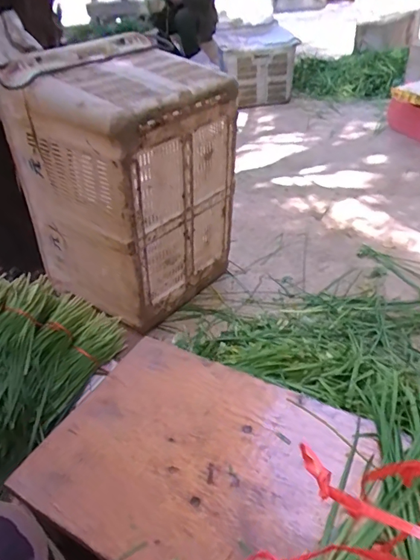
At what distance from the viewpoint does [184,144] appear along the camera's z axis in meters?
0.948

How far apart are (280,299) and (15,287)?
67.7 centimetres

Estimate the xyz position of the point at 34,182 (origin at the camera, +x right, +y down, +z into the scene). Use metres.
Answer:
(-0.417, -0.232, 1.044)

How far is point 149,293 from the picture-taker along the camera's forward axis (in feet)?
3.570

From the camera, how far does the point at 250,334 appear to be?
3.044 ft

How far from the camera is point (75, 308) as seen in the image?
1080 mm

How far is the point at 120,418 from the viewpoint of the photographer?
0.614 m

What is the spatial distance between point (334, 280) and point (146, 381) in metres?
0.744

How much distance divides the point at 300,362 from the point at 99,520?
0.404m

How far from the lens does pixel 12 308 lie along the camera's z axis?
3.273ft

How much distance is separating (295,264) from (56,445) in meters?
0.902

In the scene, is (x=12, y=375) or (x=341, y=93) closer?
(x=12, y=375)

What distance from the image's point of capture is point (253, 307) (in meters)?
1.191

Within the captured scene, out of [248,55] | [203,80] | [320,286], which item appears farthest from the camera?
[248,55]

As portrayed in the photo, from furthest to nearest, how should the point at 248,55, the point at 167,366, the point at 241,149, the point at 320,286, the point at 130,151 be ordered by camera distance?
the point at 248,55
the point at 241,149
the point at 320,286
the point at 130,151
the point at 167,366

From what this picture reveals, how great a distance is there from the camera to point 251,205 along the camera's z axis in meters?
1.619

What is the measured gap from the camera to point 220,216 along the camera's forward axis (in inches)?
46.32

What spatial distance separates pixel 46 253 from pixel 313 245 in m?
0.788

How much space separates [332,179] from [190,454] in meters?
1.388

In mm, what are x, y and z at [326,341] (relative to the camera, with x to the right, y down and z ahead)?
(253, 134, 954)

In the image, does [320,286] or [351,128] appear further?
[351,128]

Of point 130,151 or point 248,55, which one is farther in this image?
point 248,55

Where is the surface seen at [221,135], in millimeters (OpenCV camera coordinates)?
(26, -337, 1030)
